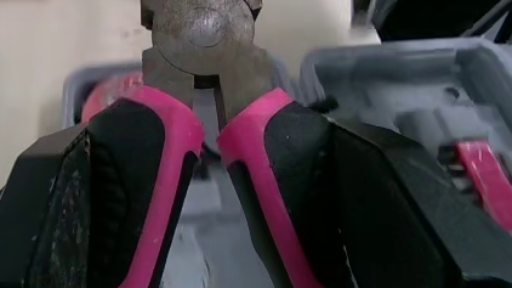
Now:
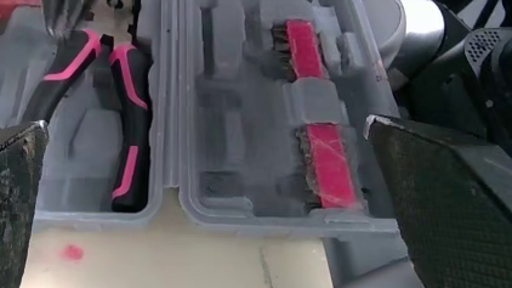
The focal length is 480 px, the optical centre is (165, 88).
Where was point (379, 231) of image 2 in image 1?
out of view
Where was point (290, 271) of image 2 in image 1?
out of view
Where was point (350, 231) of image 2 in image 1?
out of view
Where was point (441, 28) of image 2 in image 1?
out of view
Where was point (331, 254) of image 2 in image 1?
out of view
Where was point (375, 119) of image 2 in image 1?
on the gripper
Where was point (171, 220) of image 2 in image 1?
out of view
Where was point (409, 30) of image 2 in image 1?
out of view
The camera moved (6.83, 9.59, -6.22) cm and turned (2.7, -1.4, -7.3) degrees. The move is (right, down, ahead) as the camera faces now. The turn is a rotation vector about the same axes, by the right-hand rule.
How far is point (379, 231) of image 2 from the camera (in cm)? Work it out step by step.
In image 1: out of view, so can't triangulate
Depth by eye ≈ 21.6 cm
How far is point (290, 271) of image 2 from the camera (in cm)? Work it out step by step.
In image 1: out of view, so can't triangulate
Depth by eye ≈ 22.0 cm
